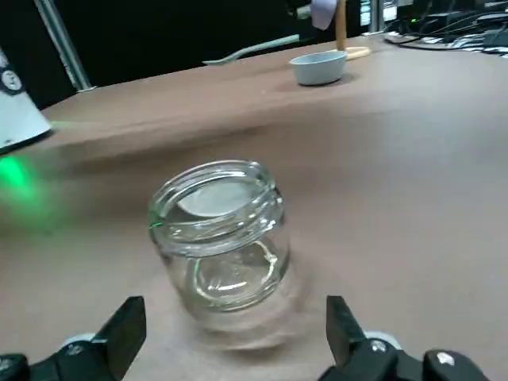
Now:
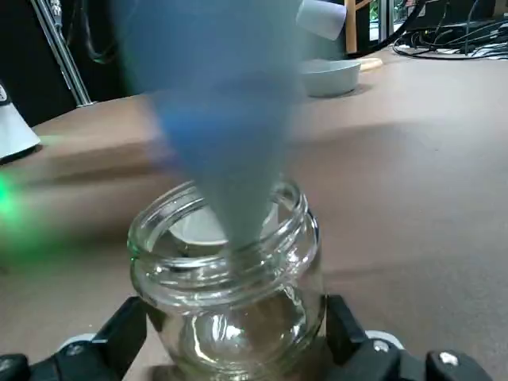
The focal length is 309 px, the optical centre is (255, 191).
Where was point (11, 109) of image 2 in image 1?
[25, 97]
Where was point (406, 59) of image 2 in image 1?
[392, 48]
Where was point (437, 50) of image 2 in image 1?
[422, 39]
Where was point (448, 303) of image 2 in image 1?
[385, 244]
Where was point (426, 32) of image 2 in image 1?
[413, 20]
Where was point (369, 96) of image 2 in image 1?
[355, 85]
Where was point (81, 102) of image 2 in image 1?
[81, 88]
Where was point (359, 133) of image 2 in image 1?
[340, 120]
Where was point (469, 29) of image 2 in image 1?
[450, 20]
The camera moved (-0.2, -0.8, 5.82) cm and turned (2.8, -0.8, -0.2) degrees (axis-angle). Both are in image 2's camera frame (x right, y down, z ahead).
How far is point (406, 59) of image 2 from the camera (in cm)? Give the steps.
Match in image 1: (392, 48)
Lens distortion: small
With the camera's turn undone = (392, 48) rotated by (-2.8, 0.8, 0.2) degrees = (395, 66)
Shift in x = 395 - 406 = -11 px
Pixels from centre = 395 - 255 = 140 px
Depth = (focal length * move right - pixels from centre * move ahead) / shift = (309 * (-0.2) - 140 * 5.82) / (-11) = (-61.8 - 814.8) / (-11) = -876.6 / (-11) = 79.7 cm
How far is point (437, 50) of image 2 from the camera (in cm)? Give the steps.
Match in image 1: (422, 39)
Lens distortion: small
With the camera's turn undone = (422, 39) rotated by (-2.8, 0.8, 0.2) degrees = (424, 57)
Shift in x = 424 - 437 = -13 px
Pixels from centre = 424 - 255 = 169 px
Depth = (focal length * move right - pixels from centre * move ahead) / shift = (309 * (-0.2) - 169 * 5.82) / (-13) = (-61.8 - 983.58) / (-13) = -1045.38 / (-13) = 80.4 cm
